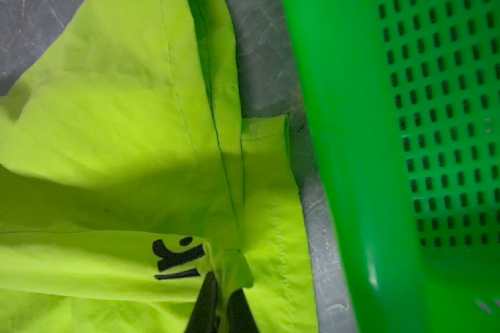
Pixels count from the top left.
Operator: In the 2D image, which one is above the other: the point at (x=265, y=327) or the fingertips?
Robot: The fingertips
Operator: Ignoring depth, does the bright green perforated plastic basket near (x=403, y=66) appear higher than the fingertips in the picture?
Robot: Yes
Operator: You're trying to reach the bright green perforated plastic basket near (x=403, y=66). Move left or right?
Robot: Right
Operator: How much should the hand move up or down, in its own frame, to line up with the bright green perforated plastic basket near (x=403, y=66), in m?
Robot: Up: 0.088m
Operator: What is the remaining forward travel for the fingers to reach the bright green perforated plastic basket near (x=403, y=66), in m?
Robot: Approximately 0.057m
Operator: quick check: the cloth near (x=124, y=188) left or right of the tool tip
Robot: Left
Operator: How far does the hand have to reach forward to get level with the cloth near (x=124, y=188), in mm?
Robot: Approximately 67mm
